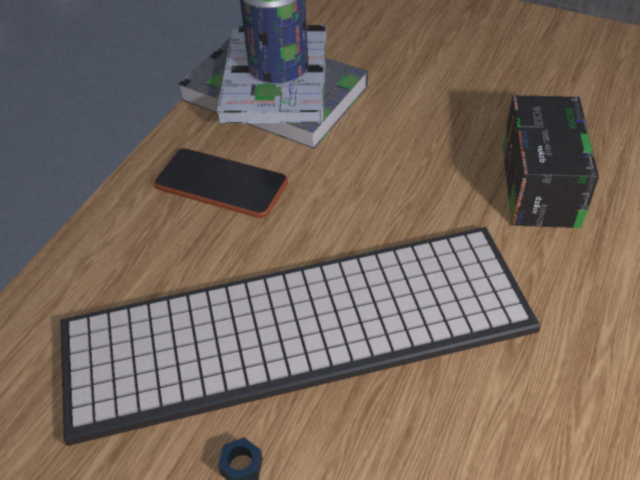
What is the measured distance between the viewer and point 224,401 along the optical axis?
2.125 feet

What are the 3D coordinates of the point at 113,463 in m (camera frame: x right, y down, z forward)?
(-0.173, 0.188, 0.626)

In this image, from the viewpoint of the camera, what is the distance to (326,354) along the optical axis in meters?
0.67

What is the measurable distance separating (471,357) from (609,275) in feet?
0.57

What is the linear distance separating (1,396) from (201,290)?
0.20 m

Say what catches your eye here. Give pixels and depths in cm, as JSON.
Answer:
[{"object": "phone", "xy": [222, 182], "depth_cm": 83.5}, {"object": "keyboard", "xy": [285, 332], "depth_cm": 68.8}]

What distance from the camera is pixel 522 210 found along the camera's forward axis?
2.525 feet

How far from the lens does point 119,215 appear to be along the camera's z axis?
818mm

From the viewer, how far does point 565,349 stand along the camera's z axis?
68.6 centimetres

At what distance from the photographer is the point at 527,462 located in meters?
0.61

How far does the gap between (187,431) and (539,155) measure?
0.43m

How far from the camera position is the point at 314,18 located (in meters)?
1.06

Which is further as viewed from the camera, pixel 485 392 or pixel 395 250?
pixel 395 250

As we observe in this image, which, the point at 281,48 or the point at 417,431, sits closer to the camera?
the point at 417,431

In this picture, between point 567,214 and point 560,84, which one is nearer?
point 567,214

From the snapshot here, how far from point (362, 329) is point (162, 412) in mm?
193

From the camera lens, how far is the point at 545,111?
0.79 metres

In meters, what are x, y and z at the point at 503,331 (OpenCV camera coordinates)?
(0.168, 0.084, 0.684)
